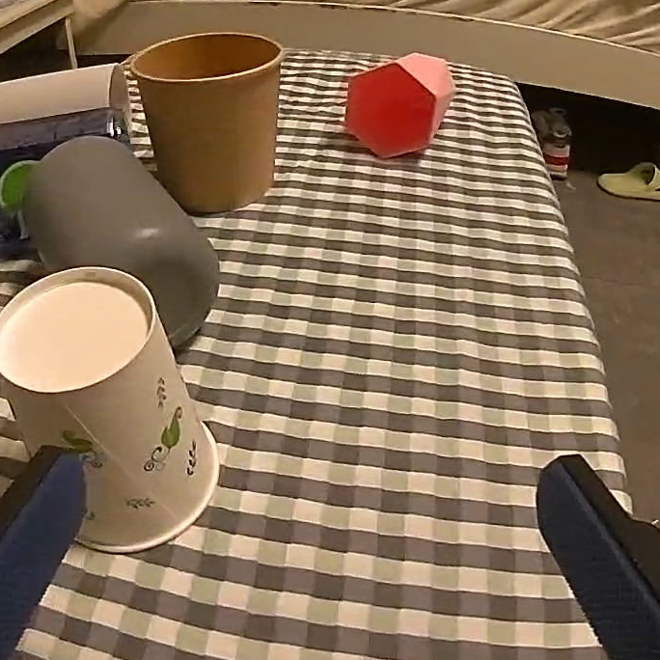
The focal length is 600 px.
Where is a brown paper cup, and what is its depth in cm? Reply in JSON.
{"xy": [208, 91], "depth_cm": 29.4}
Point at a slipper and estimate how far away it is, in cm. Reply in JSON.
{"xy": [648, 181], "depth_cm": 136.1}
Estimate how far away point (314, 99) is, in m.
0.48
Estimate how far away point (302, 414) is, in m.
0.24
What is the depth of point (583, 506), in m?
0.09
